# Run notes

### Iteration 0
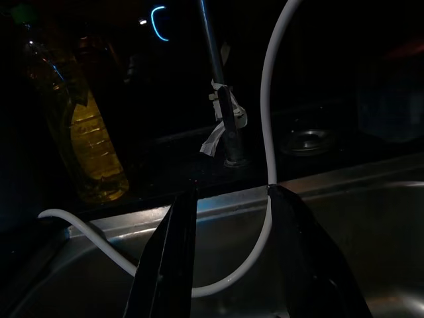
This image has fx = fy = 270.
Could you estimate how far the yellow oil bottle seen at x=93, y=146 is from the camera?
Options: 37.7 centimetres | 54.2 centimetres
37.7 centimetres
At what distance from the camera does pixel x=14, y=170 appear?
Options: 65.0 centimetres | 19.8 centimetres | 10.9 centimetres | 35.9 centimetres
35.9 centimetres
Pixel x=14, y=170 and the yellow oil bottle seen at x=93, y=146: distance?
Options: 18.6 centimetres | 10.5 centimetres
10.5 centimetres
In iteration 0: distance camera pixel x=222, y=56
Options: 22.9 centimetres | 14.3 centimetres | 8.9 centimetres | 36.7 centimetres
36.7 centimetres

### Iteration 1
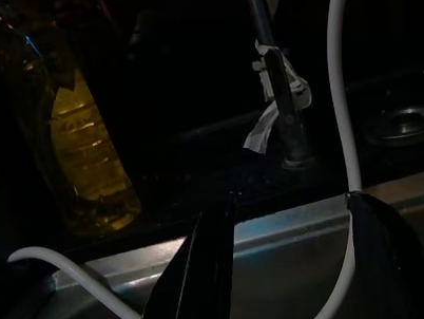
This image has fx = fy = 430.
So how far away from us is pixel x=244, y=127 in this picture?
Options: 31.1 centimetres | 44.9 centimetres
44.9 centimetres
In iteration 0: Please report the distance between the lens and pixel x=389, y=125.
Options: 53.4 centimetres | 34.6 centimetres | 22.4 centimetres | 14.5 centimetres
34.6 centimetres

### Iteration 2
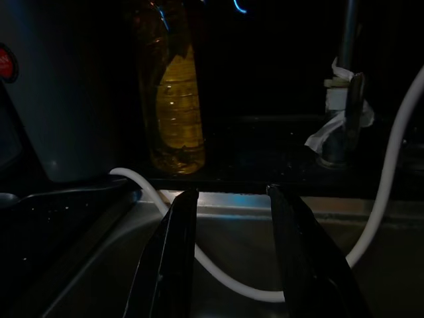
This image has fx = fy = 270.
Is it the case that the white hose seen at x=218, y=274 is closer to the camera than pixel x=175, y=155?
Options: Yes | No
Yes
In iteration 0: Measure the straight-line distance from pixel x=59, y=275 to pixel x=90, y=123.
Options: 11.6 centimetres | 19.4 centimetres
19.4 centimetres

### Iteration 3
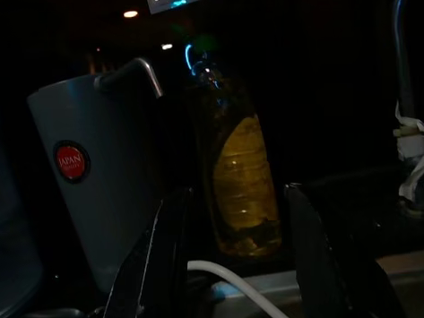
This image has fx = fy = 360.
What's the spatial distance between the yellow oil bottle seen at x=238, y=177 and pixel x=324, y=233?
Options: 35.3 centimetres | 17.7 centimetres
35.3 centimetres
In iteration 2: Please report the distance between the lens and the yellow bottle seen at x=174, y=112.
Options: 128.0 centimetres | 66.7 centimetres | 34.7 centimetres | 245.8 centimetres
34.7 centimetres
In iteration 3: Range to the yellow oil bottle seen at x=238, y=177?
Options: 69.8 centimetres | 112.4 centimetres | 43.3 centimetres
43.3 centimetres
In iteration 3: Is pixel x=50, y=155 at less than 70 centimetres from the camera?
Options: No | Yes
Yes
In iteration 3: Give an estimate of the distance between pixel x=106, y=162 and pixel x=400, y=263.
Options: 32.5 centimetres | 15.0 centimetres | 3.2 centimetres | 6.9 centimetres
32.5 centimetres
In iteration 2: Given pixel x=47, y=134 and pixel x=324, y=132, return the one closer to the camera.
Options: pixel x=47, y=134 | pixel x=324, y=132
pixel x=324, y=132
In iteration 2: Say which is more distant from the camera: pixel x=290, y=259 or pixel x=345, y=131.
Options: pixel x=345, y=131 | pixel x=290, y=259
pixel x=345, y=131
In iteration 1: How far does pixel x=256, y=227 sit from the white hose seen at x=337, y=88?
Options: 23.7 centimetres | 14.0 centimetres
14.0 centimetres
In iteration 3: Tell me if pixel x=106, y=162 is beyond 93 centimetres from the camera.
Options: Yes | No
No
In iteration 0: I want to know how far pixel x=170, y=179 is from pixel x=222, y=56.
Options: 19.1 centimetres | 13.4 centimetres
19.1 centimetres
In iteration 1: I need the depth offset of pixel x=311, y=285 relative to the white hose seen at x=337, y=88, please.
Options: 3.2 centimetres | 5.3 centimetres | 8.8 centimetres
5.3 centimetres
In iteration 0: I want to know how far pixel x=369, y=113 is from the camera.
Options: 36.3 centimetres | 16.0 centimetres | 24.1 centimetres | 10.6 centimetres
36.3 centimetres
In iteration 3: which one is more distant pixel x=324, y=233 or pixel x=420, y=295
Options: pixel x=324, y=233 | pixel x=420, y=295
pixel x=420, y=295
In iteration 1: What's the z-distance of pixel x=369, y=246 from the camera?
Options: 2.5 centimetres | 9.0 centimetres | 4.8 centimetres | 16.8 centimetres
9.0 centimetres
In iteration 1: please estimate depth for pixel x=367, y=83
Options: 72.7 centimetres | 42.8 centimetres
42.8 centimetres
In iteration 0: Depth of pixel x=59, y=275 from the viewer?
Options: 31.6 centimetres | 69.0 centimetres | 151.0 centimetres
31.6 centimetres
